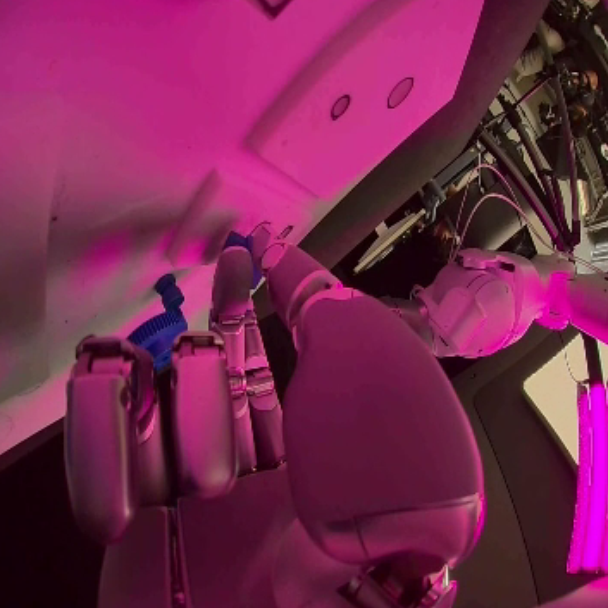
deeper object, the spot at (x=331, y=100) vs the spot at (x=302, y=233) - the spot at (x=302, y=233)
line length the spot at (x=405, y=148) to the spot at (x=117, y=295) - 12 in
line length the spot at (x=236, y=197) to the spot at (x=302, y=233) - 5 in
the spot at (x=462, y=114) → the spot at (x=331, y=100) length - 12 in
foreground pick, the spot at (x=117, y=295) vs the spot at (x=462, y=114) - the spot at (x=117, y=295)
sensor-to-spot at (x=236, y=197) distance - 4 in
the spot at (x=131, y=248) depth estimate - 4 in
